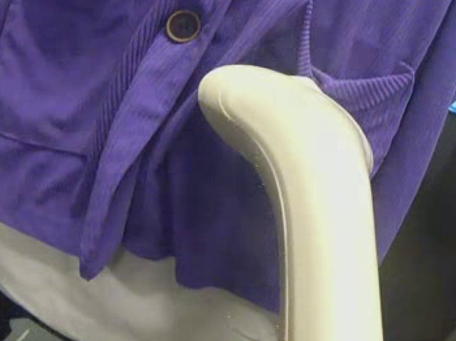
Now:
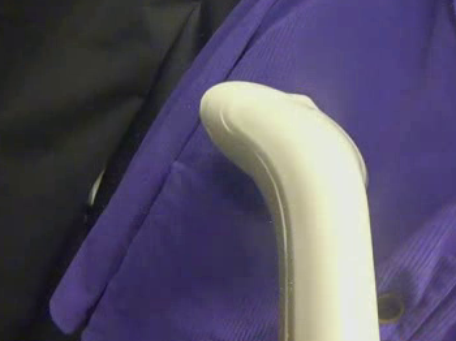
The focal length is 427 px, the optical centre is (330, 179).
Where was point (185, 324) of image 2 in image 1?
[37, 122]
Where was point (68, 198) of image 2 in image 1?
out of view
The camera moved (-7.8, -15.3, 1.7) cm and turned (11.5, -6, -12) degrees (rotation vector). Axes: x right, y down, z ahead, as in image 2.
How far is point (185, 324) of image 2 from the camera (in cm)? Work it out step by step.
Same point in image 1: (37, 122)
Lens distortion: too large to triangulate
Estimated depth ≈ 27.7 cm
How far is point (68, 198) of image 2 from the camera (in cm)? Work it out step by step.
Same point in image 1: out of view, so can't triangulate
Estimated depth ≈ 72.5 cm
